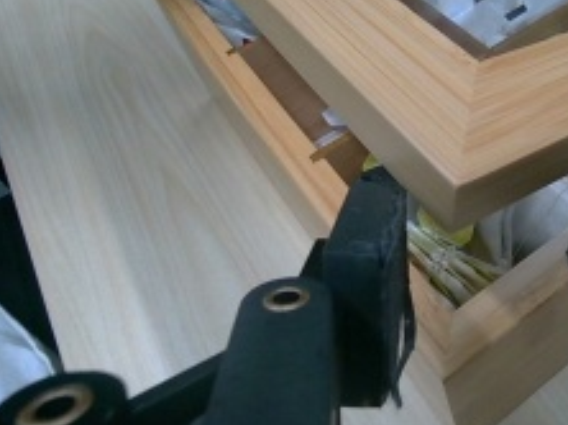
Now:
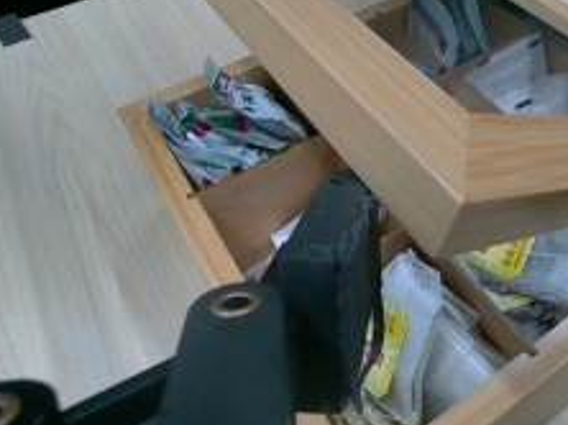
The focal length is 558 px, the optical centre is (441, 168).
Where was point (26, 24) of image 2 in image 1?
out of view
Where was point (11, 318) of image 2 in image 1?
[59, 218]
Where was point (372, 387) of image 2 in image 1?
[451, 240]
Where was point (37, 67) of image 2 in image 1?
out of view
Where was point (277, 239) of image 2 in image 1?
[329, 114]
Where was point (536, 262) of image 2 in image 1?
out of view
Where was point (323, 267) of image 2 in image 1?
on the gripper
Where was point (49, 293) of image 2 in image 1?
[95, 192]
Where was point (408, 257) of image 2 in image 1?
hidden
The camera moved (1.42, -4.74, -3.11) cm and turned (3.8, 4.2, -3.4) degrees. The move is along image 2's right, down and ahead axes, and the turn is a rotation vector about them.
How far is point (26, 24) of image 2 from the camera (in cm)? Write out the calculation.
In image 1: out of view, so can't triangulate
Depth by eye: about 46.3 cm
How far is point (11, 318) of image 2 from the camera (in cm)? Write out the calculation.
In image 1: (59, 218)
Lens distortion: small
With the camera's turn undone = (59, 218) rotated by (-3.8, -4.2, 3.4) degrees = (-11, 234)
Shift in y = 234 - 318 = -84 px
Pixels from centre = 234 - 168 = 66 px
Depth = (focal length * move down - pixels from centre * move ahead) / shift = (558 * (-4.74) - 66 * (-3.11)) / (-84) = (-2644.92 - (-205.26)) / (-84) = -2439.66 / (-84) = 29.0 cm
